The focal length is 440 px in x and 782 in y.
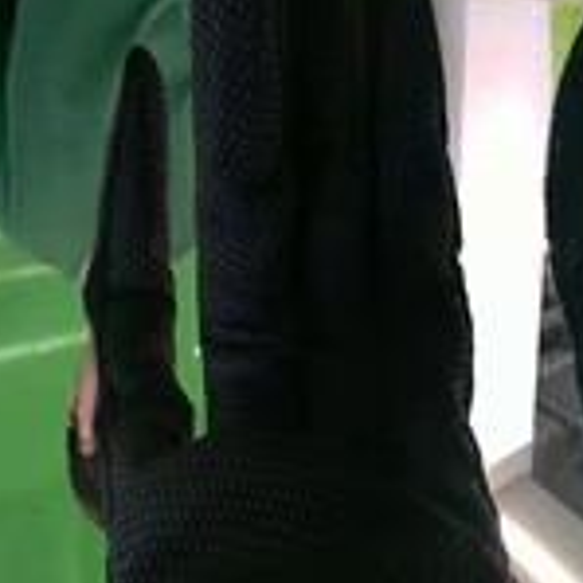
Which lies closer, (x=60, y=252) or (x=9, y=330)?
(x=60, y=252)

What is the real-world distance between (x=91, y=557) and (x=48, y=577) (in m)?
0.106

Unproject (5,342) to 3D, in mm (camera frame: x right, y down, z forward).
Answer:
(-676, 67, 1038)

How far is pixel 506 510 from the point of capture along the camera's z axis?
8.331 ft

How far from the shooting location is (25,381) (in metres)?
1.092

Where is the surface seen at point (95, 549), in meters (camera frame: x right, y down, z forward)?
(-0.543, 0.402, 1.245)

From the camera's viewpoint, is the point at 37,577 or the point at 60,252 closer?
the point at 60,252

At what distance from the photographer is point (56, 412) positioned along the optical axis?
1.144 meters

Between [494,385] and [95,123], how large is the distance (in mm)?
2387

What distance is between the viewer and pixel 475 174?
2.251m

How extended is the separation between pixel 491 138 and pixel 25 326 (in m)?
2.126

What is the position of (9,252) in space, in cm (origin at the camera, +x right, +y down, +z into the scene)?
(-65.2, -5.1, 100.7)

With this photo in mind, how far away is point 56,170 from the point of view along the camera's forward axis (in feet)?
2.325

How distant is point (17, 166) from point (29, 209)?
0.046 meters

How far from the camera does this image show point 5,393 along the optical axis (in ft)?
3.513

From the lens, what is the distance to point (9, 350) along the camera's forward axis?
1055 millimetres

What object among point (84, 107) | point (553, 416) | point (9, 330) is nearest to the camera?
point (84, 107)

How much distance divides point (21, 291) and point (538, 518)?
263.4cm

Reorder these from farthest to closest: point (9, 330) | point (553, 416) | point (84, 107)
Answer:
point (553, 416) > point (9, 330) > point (84, 107)

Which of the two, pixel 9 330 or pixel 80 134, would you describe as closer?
pixel 80 134

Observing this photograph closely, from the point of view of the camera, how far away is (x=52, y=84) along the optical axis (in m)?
0.668

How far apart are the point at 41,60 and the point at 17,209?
0.159 meters

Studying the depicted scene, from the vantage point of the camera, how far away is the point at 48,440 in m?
1.144
